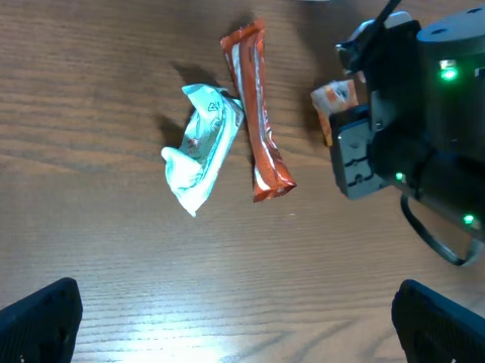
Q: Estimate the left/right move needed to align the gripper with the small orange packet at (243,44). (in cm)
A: Right: 0.8 cm
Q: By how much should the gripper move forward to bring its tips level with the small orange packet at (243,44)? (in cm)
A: 27.2 cm
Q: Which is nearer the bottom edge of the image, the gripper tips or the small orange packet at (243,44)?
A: The gripper tips
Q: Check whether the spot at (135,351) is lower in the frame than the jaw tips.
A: Yes
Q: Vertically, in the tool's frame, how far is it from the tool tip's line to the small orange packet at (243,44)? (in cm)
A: Up: 5.2 cm
